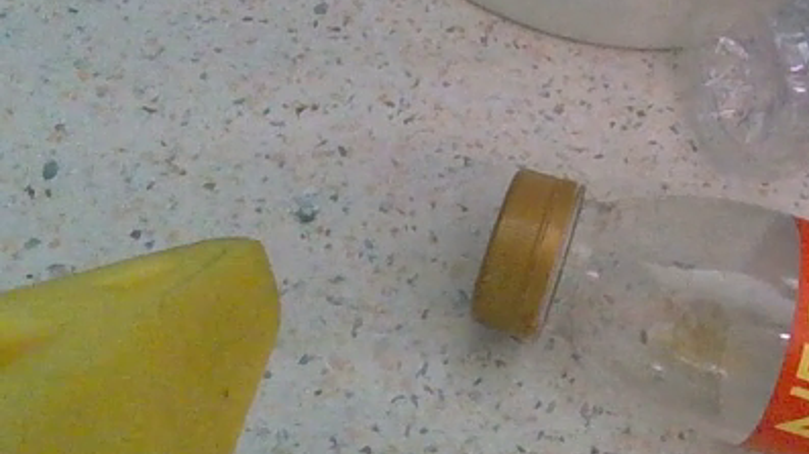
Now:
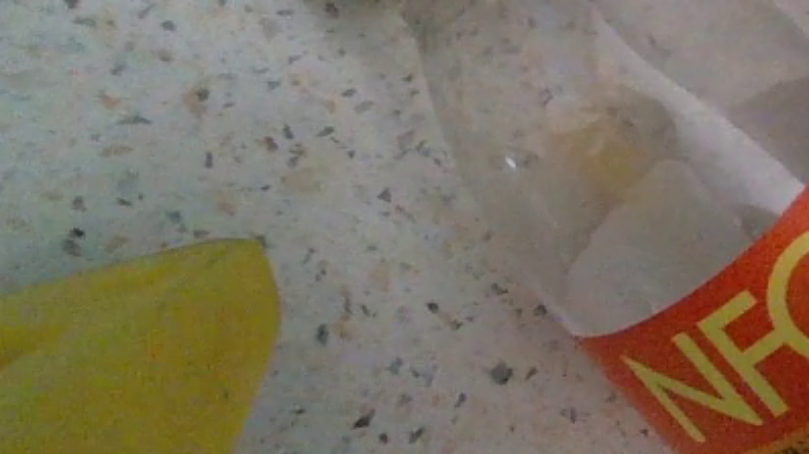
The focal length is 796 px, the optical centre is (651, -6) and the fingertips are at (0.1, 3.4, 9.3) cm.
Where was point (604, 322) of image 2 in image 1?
[753, 417]
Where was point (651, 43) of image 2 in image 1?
[678, 266]
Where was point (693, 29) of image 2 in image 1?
[695, 241]
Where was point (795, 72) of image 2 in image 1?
[762, 228]
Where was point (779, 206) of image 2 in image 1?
[794, 297]
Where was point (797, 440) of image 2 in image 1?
out of view
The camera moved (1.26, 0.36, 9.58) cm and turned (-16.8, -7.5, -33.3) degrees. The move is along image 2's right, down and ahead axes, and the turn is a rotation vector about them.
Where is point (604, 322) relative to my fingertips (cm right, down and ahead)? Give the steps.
Same point in image 1: (753, 417)
Lens distortion: small
With the camera's turn undone = (753, 417) rotated by (16.8, 7.5, 33.3) degrees = (675, 180)
Shift in y = 180 - 322 = -142 px
Pixels from centre = 180 - (-6) = 186 px
Depth = (focal length * move down - pixels from centre * move ahead) / shift = (796 * 0.36 - 186 * 9.58) / (-142) = (286.56 - 1781.88) / (-142) = -1495.32 / (-142) = 10.5 cm
Right of the camera = (x - centre x) * depth / focal length = (604 - 651) * 10.5 / 796 = -0.6 cm
Down from the camera = (y - centre y) * depth / focal length = (322 - (-6)) * 10.5 / 796 = 4.3 cm
From the fingertips = (right, down, depth) - fingertips = (-0.6, 4.3, 10.5) - (0.1, 3.4, 9.3) = (-0.7, 0.9, 1.2) cm
If I closed now, would that point be between the fingertips? maybe
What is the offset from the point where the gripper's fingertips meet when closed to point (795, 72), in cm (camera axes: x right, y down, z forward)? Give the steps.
Same point in image 1: (762, 228)
Lens distortion: small, but there's too little parallax to triangulate reliably
Depth ~ 11.4 cm
Right of the camera = (x - centre x) * depth / focal length = (795 - 651) * 11.4 / 796 = 2.1 cm
Down from the camera = (y - centre y) * depth / focal length = (72 - (-6)) * 11.4 / 796 = 1.1 cm
From the fingertips = (right, down, depth) - fingertips = (2.1, 1.1, 11.4) - (0.1, 3.4, 9.3) = (2.0, -2.3, 2.1) cm
If I closed now, would that point be between the fingertips? no
